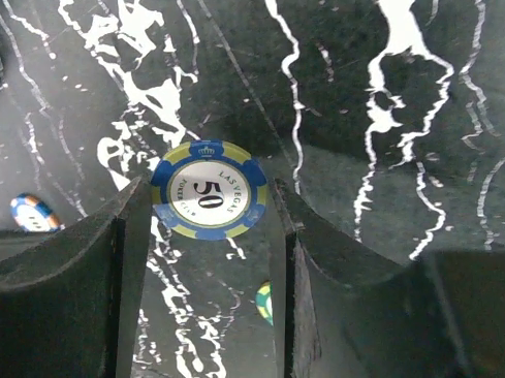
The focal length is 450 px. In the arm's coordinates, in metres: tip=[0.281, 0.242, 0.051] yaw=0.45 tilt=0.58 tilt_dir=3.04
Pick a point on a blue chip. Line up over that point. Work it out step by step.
Blue chip: pixel (210, 190)
Spot straight below the gripper: (208, 187)
Gap right in the image ≈ 0.001 m
Gap up in the image ≈ 0.000 m
Image right, in the arm's axes = (cos(yaw), sin(yaw)) = (cos(0.45), sin(0.45)) = (0.900, 0.435)
Image up, in the arm's axes = (-sin(yaw), cos(yaw)) = (-0.435, 0.900)
Move = gap right · image right + gap up · image up = 0.001 · (0.900, 0.435) + 0.000 · (-0.435, 0.900) = (0.001, 0.000) m
Target = tip + move = (0.281, 0.242) + (0.001, 0.000) = (0.282, 0.242) m
Distance to move = √(0.001² + 0.000²) = 0.001 m
Lined up before the move (within 0.02 m)? 0.001 < 0.02, so yes
